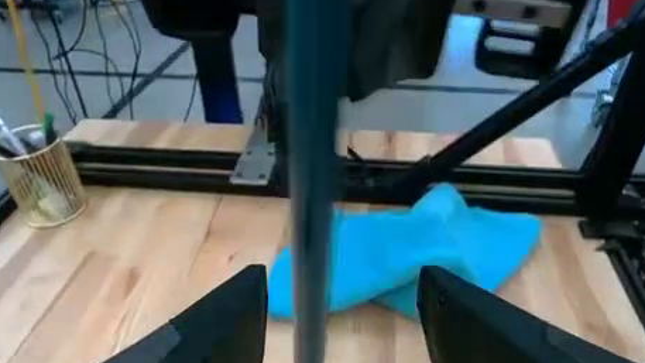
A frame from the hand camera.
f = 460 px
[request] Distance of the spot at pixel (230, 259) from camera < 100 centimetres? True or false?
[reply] True
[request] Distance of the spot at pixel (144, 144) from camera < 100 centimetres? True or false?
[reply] True
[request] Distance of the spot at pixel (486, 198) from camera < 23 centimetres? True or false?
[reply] False
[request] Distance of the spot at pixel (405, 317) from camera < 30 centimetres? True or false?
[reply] False
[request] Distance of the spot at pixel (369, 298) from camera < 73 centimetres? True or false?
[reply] True
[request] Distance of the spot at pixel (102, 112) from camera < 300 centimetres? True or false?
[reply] True
